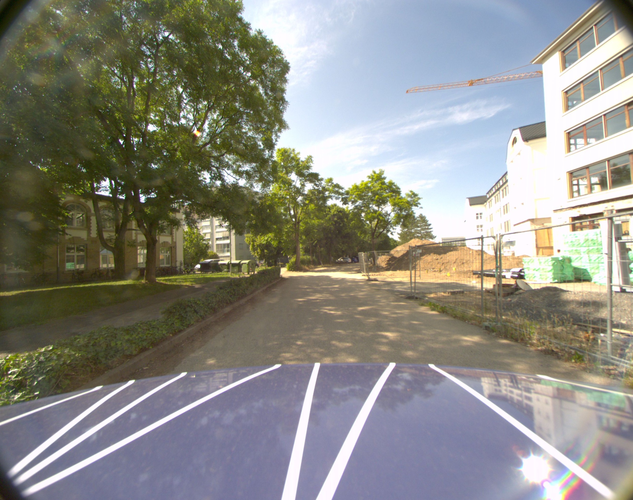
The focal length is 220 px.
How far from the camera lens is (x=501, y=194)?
5371cm

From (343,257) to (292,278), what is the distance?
3520 centimetres

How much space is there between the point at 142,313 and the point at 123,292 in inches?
225

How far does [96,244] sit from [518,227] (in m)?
54.5

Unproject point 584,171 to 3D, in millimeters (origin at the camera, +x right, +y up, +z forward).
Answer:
(23814, 7286, 19877)

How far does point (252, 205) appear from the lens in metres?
11.4

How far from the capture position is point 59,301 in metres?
8.76

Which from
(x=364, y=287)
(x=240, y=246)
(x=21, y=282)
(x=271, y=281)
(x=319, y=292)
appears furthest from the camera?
(x=240, y=246)

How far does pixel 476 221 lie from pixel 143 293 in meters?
85.1

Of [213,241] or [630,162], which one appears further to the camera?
[213,241]

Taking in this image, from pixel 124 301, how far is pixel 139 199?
14.8ft

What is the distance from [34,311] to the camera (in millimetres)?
6339

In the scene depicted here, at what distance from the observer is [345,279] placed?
17374 mm

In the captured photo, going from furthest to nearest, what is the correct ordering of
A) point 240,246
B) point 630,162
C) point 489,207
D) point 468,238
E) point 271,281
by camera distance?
point 468,238 > point 489,207 > point 240,246 > point 630,162 > point 271,281

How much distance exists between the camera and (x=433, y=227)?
79695 mm

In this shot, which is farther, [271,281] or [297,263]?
[297,263]

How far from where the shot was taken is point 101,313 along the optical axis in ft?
22.6

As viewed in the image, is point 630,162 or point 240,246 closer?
point 630,162

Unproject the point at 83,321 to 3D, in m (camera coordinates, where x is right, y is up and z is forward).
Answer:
(-6.36, -1.87, 6.03)

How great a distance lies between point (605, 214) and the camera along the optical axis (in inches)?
708

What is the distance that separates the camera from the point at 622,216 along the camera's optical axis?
1719 centimetres

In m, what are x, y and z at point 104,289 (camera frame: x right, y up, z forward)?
(-11.33, -1.95, 11.79)

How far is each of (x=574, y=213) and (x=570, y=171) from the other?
389 centimetres
